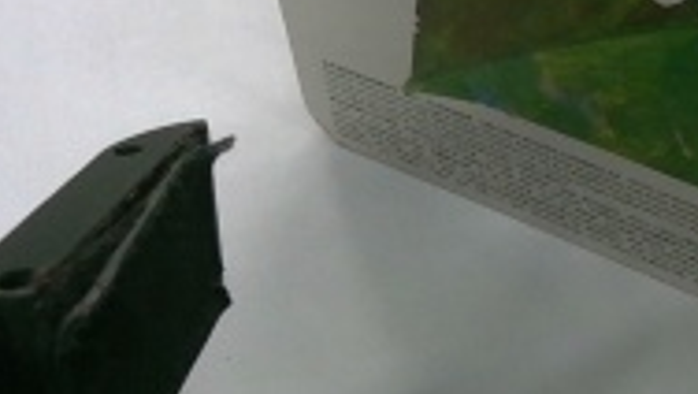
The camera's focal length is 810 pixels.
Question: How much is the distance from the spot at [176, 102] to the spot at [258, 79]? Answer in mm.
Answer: 17

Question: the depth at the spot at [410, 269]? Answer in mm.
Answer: 148

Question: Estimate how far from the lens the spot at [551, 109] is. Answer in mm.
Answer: 120

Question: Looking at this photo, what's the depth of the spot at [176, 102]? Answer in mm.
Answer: 175

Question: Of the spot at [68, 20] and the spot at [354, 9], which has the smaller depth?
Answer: spot at [354, 9]

